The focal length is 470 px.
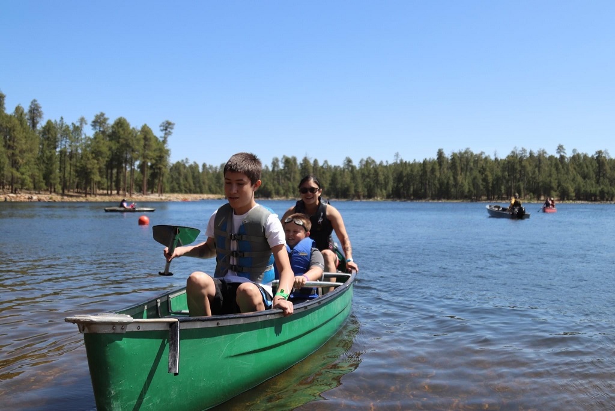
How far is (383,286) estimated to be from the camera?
1255 centimetres

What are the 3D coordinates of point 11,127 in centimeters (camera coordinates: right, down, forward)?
(-4369, -1142, 6956)

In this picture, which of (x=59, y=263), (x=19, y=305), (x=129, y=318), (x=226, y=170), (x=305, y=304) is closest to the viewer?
(x=129, y=318)

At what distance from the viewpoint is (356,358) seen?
6688 millimetres

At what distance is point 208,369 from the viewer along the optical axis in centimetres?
430

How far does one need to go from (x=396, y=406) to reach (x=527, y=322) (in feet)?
15.4

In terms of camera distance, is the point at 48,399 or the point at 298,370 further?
the point at 298,370

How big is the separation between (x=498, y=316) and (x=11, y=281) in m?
11.2

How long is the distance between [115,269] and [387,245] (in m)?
13.5

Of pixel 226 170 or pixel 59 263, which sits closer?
pixel 226 170

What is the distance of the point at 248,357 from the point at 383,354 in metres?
2.77

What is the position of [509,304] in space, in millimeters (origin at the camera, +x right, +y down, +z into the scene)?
(4363, 2126, 10188)

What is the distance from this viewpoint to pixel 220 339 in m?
4.29

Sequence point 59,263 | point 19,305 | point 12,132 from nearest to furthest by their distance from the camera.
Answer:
point 19,305, point 59,263, point 12,132

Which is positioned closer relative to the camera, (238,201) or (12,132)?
(238,201)

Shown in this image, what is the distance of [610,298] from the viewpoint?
10773mm

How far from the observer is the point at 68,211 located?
50.1m

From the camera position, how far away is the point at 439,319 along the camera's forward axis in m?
8.88

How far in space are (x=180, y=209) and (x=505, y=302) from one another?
69076 mm

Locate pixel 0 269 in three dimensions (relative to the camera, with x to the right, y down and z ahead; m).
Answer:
(-8.76, 1.82, 13.48)

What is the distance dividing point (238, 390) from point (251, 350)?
1.53 feet

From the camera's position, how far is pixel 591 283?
12.8 metres

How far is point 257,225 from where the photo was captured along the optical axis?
4.66 meters
